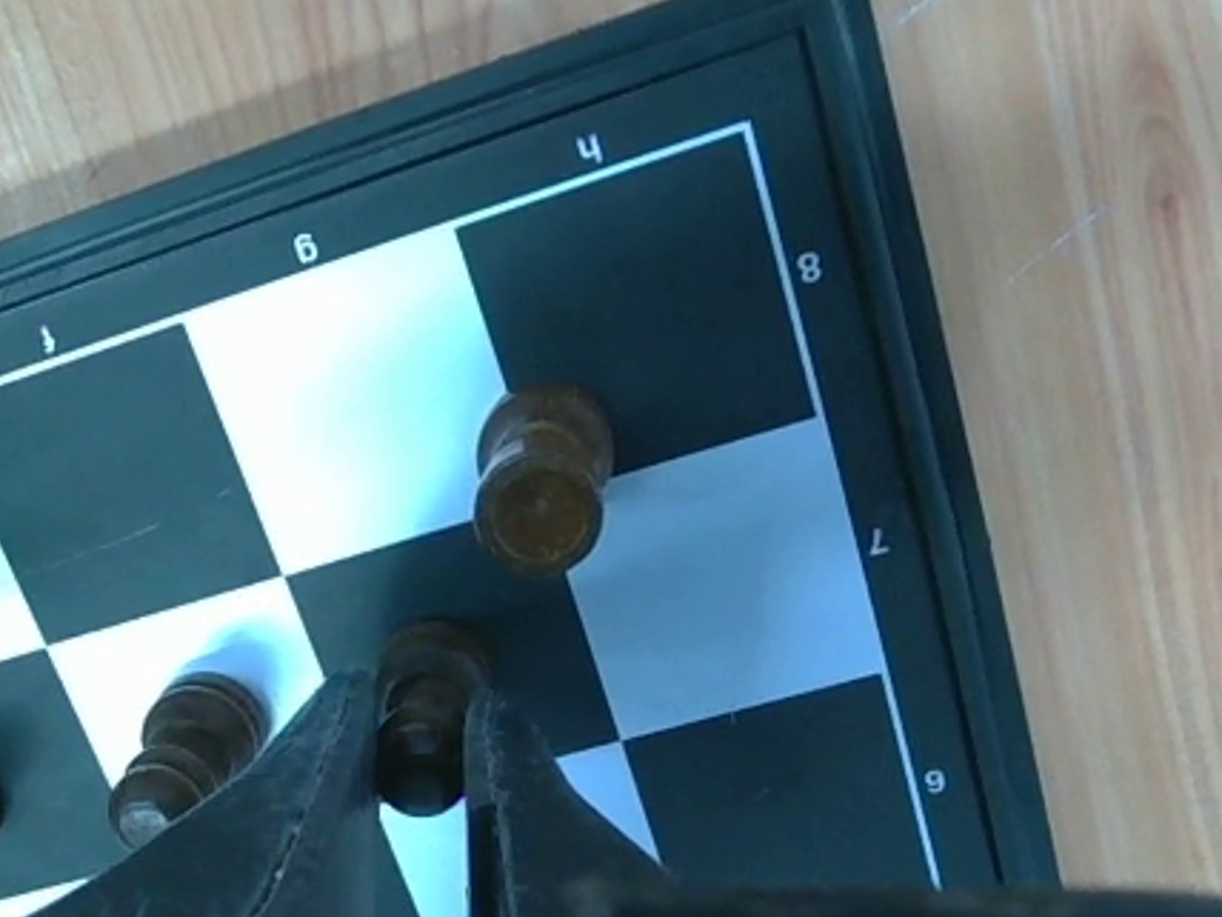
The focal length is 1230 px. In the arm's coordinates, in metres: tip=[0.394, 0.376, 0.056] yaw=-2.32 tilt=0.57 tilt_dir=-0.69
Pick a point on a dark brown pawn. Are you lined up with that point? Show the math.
Dark brown pawn: at (209, 721)
Spot straight below the gripper: (421, 706)
Gap right in the image ≈ -0.029 m
Gap up in the image ≈ -0.006 m
Image right, in the arm's axes = (cos(yaw), sin(yaw)) = (cos(-2.32), sin(-2.32)) = (-0.681, -0.732)
Image up, in the arm's axes = (-sin(yaw), cos(yaw)) = (0.732, -0.681)
Move = gap right × image right + gap up × image up = -0.029 × (-0.681, -0.732) + (-0.006) × (0.732, -0.681) = (0.015, 0.025) m
New position = tip + move = (0.394, 0.376) + (0.015, 0.025) = (0.409, 0.401) m
Length of the move = √(0.015² + 0.025²) = 0.029 m
Lined up (within 0.02 m)? 0.029 ≥ 0.02, so no
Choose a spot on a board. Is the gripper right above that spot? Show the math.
Board: at (167, 395)
Spot straight below the gripper: (421, 706)
Gap right in the image ≈ -0.033 m
Gap up in the image ≈ 0.036 m
Image right, in the arm's axes = (cos(yaw), sin(yaw)) = (cos(-2.32), sin(-2.32)) = (-0.681, -0.732)
Image up, in the arm's axes = (-sin(yaw), cos(yaw)) = (0.732, -0.681)
Move = gap right × image right + gap up × image up = -0.033 × (-0.681, -0.732) + 0.036 × (0.732, -0.681) = (0.049, 0.000) m
New position = tip + move = (0.394, 0.376) + (0.049, 0.000) = (0.443, 0.376) m
Length of the move = √(0.049² + 0.000²) = 0.049 m
Lined up (within 0.02 m)? 0.049 ≥ 0.02, so no
